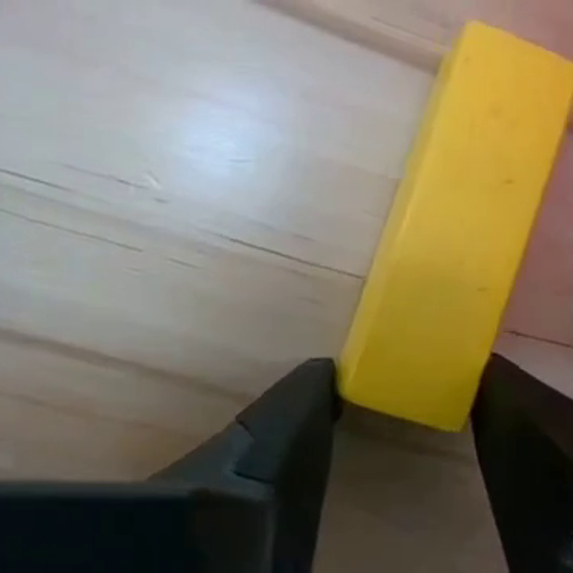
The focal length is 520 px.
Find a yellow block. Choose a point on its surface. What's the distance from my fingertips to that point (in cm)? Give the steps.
Where the fingertips would meet: at (396, 377), depth ≈ 10.9 cm
Yellow block: at (487, 140), depth ≈ 8.5 cm
Forward = object depth - fingertip depth = 8.5 - 10.9 = -2.4 cm
Right of the fingertips ≈ 1.3 cm
Down from the fingertips ≈ -4.3 cm
Distance = √(forward² + right² + down²) = √((-2.4)² + 1.3² + (-4.3)²) = 5.1 cm
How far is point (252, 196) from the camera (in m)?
0.096
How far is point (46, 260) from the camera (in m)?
0.090
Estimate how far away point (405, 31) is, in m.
0.100
